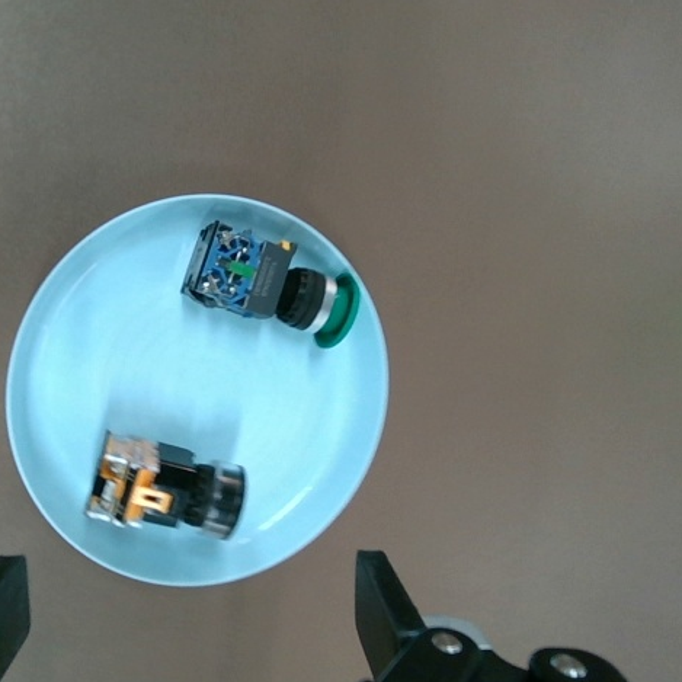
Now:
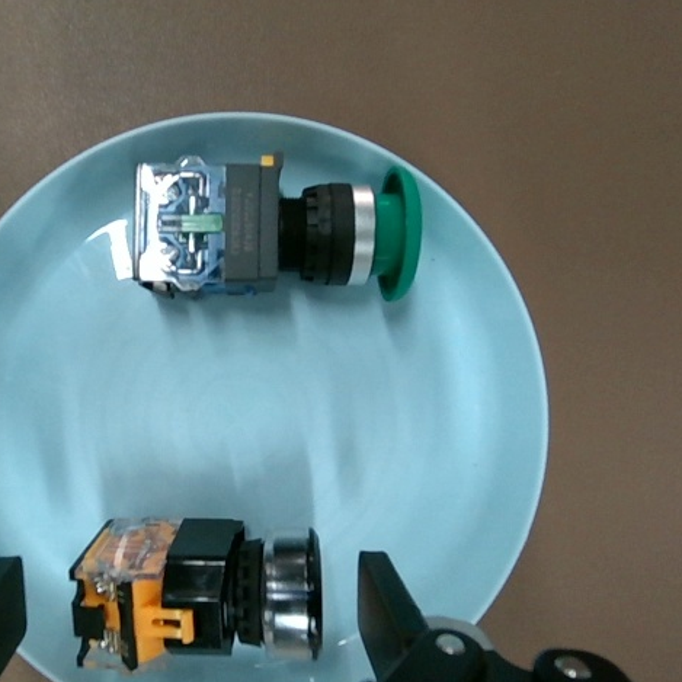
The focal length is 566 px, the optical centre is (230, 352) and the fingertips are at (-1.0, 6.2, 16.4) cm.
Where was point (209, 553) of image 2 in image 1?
[185, 464]
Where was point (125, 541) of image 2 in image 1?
[122, 446]
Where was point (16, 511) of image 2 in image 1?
[43, 407]
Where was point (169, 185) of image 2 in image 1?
[229, 239]
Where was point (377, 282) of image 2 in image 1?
[313, 333]
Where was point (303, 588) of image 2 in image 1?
[233, 498]
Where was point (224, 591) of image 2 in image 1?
[189, 488]
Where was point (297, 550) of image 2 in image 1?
[234, 477]
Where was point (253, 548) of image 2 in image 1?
[208, 469]
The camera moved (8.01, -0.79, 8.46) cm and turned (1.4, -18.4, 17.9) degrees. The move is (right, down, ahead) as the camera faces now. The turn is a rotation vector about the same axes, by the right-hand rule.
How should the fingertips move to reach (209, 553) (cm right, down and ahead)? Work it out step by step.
In image 1: (185, 464)
Lens distortion: small
Without the rotation = (185, 464) rotated by (-1.4, 18.4, -17.9) degrees = (408, 462)
Shift in x = 408 - 209 = 199 px
Pixels from centre = 408 - 230 = 178 px
Depth = (focal length * move right - pixels from centre * move ahead) / shift = (566 * 8.01 - 178 * 8.46) / 199 = (4533.66 - 1505.88) / 199 = 3027.78 / 199 = 15.2 cm
Right of the camera = (x - centre x) * depth / focal length = (209 - 230) * 15.2 / 566 = -0.6 cm
Down from the camera = (y - centre y) * depth / focal length = (553 - 352) * 15.2 / 566 = 5.4 cm
Offset = (right, down, depth) - fingertips = (-0.6, 5.4, 15.2) - (-1.0, 6.2, 16.4) = (0.4, -0.8, -1.2) cm
Would the fingertips close on that exact spot? yes
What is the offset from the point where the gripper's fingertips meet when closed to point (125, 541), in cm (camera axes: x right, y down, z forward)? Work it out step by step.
In image 1: (122, 446)
Lens distortion: small
Without the rotation = (122, 446) rotated by (-1.4, 18.4, -17.9) degrees = (339, 460)
Shift in x = 339 - 125 = 214 px
Pixels from centre = 339 - 230 = 109 px
Depth = (focal length * move right - pixels from centre * move ahead) / shift = (566 * 8.01 - 109 * 8.46) / 214 = (4533.66 - 922.14) / 214 = 3611.52 / 214 = 16.9 cm
Right of the camera = (x - centre x) * depth / focal length = (125 - 230) * 16.9 / 566 = -3.1 cm
Down from the camera = (y - centre y) * depth / focal length = (541 - 352) * 16.9 / 566 = 5.6 cm
Offset = (right, down, depth) - fingertips = (-3.1, 5.6, 16.9) - (-1.0, 6.2, 16.4) = (-2.1, -0.6, 0.5) cm
Would the fingertips close on that exact spot? maybe
